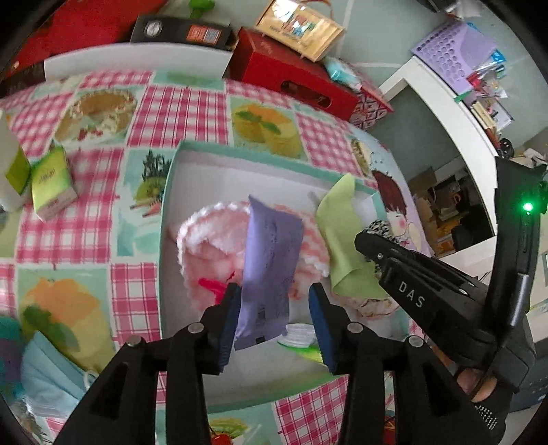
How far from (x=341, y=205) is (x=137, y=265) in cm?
23.6

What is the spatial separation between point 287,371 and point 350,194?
22.2 cm

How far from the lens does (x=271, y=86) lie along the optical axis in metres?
0.377

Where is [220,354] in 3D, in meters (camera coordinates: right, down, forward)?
(-0.019, 0.042, 0.064)

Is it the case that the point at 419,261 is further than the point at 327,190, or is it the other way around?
the point at 327,190

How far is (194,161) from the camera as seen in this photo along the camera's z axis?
19.5cm

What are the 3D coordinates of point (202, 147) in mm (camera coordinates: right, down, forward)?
(-68, -86, 184)

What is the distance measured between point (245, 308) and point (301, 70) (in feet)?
1.605

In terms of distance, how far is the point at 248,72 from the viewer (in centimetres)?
33.4

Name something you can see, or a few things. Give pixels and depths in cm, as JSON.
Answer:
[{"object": "checked tabletop", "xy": [178, 109], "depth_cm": 21.5}, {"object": "fluffy pink-and-white cloth", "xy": [212, 246], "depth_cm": 14.8}, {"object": "lilac packet", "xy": [270, 259], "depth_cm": 14.2}]

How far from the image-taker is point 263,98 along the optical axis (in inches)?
11.81

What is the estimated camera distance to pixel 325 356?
7.2 cm

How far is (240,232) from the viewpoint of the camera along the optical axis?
0.479 feet

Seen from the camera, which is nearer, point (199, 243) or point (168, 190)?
point (199, 243)

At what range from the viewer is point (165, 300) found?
0.144 metres

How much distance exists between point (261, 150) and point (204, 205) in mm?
115

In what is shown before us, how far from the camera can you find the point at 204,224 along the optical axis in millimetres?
136

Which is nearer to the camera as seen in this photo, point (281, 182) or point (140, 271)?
point (140, 271)
